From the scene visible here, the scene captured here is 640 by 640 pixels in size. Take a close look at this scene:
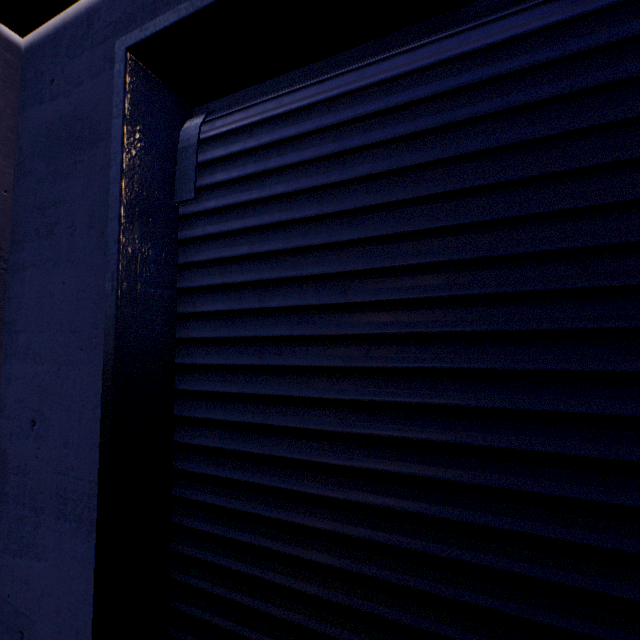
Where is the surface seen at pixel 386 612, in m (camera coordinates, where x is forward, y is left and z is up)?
(1.23, -0.25, -1.12)

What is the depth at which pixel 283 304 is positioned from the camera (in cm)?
149

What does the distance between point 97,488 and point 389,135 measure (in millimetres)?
2041

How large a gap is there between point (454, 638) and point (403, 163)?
179cm

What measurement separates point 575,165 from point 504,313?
547mm

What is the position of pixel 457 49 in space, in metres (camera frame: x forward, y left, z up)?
(1.27, -0.55, 1.07)

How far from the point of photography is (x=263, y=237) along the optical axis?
1.56 meters

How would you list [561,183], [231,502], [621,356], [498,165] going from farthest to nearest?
[231,502]
[498,165]
[561,183]
[621,356]

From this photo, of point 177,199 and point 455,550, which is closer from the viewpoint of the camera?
point 455,550

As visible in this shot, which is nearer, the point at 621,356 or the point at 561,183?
the point at 621,356

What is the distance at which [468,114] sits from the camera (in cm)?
123

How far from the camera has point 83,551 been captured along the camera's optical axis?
1.48 metres

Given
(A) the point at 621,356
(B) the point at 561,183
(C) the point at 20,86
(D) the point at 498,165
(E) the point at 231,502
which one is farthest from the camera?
(C) the point at 20,86

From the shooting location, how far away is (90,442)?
59.6 inches

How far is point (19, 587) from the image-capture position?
1652 millimetres

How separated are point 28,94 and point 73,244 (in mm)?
1119

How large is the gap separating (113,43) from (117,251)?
114cm

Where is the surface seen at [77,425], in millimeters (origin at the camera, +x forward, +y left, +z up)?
(1559, 1181, -514)

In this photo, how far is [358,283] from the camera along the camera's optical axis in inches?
53.4

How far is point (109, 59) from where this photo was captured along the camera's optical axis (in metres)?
1.65

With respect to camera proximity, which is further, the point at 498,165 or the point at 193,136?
the point at 193,136

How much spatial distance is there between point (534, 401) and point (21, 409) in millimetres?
2462

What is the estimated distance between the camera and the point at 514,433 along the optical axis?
1.10 m
